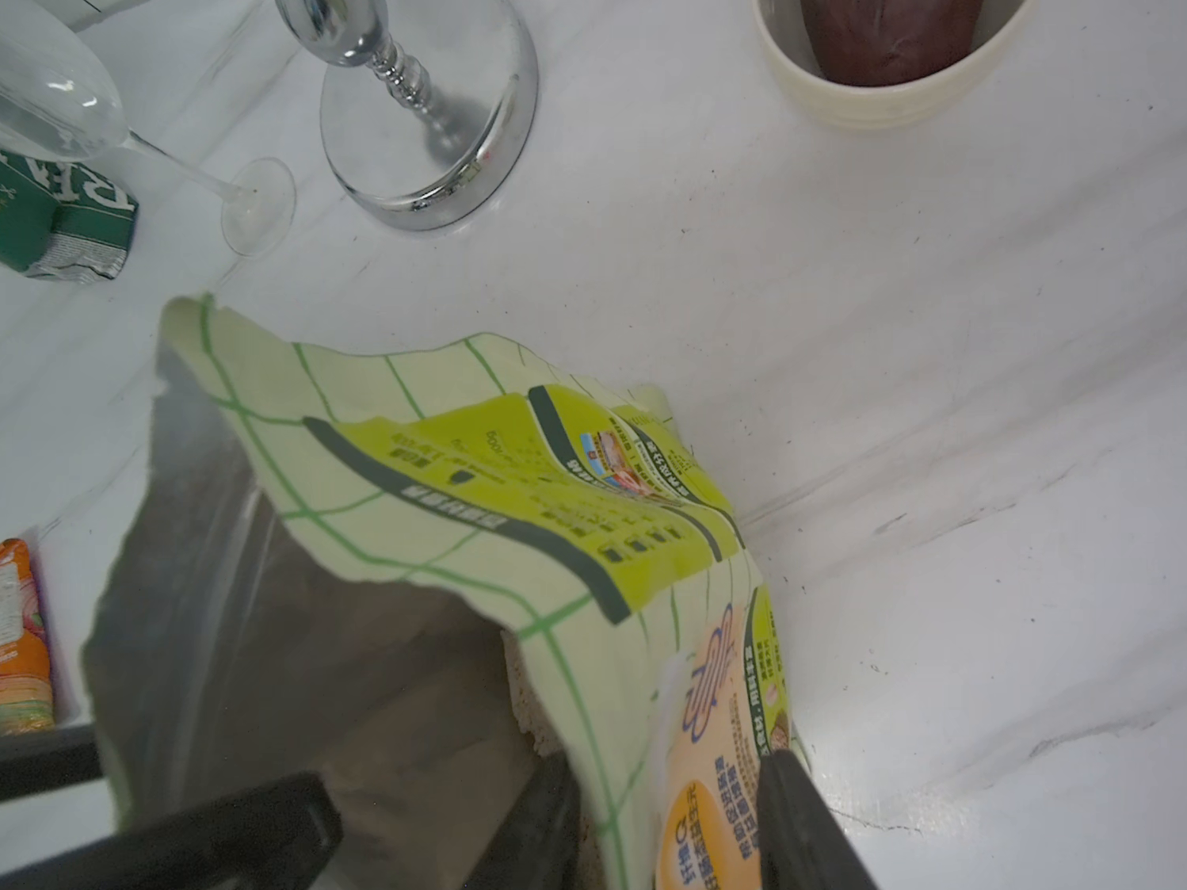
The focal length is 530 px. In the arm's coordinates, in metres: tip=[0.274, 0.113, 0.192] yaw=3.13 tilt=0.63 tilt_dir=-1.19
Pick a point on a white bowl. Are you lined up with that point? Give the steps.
White bowl: pixel (856, 107)
Going straight down, the gripper lands at: (673, 780)
Offset right in the picture ≈ 0.044 m
Offset up in the picture ≈ 0.206 m
Picture right, in the arm's axes = (cos(yaw), sin(yaw)) = (cos(3.13), sin(3.13)) = (-1.000, 0.012)
Picture up, in the arm's axes = (-sin(yaw), cos(yaw)) = (-0.012, -1.000)
Move = offset right · picture right + offset up · picture up = 0.044 · (-1.000, 0.012) + 0.206 · (-0.012, -1.000) = (-0.046, -0.205) m
Target = tip + move = (0.274, 0.113) + (-0.046, -0.205) = (0.228, -0.092) m
Distance to move = √((-0.046)² + (-0.205)²) = 0.210 m
Lined up (within 0.02 m)? 0.210 ≥ 0.02, so no
